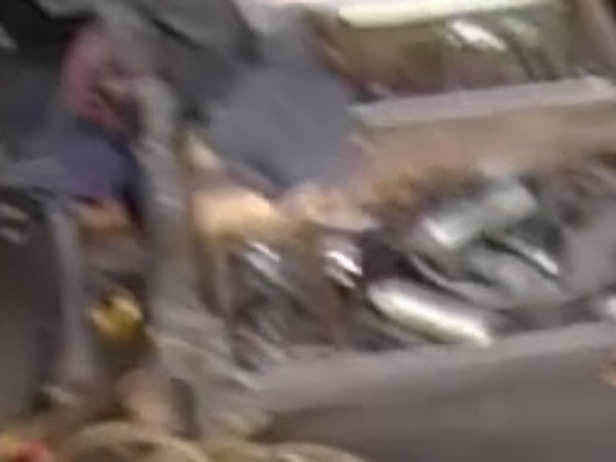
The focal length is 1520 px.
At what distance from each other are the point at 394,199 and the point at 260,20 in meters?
0.345

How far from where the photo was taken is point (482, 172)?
1.762 m

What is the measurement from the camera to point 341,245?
183.3 cm

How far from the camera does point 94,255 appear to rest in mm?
2083

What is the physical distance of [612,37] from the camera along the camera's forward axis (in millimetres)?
1723

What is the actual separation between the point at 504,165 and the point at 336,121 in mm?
270

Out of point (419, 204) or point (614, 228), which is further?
point (419, 204)

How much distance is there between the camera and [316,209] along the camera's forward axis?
1901 mm

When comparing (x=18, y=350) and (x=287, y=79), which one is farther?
(x=18, y=350)

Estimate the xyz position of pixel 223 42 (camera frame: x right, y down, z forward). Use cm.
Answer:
(-8.7, -19.6, 161.4)

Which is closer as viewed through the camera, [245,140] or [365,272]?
[245,140]

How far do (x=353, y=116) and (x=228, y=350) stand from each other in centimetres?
30.9

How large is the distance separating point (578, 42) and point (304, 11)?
31.3 centimetres

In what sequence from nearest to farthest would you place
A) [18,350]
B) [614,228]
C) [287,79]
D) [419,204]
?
1. [287,79]
2. [614,228]
3. [419,204]
4. [18,350]

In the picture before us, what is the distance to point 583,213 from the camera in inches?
70.07

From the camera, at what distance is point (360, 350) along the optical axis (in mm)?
1757

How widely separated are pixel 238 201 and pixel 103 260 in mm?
310

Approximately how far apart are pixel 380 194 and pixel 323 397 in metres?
0.291

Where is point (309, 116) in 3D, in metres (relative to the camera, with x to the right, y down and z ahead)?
(0.002, -0.116, 1.550)

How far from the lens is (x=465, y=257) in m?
1.777

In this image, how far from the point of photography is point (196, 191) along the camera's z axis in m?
1.886

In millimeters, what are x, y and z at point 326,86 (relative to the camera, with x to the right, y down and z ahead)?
(19, -147, 1569)

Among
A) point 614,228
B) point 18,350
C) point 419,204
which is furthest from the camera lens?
point 18,350
